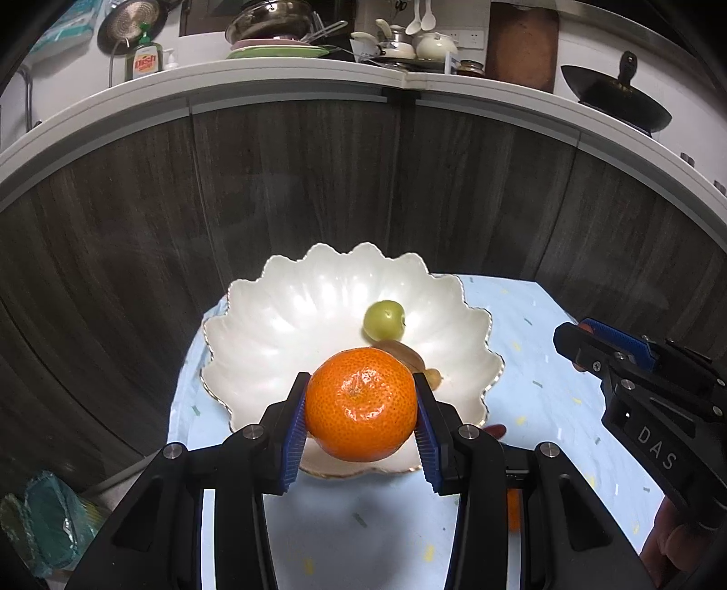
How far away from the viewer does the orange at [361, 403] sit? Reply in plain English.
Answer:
Estimated at 9 cm.
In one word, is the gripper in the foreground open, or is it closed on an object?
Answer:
Closed
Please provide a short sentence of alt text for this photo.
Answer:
A scalloped white bowl rests on a light blue covered surface in front of dark wood-grain cabinets, with an orange fruit in the foreground.
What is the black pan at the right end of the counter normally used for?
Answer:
Cooking or frying food.
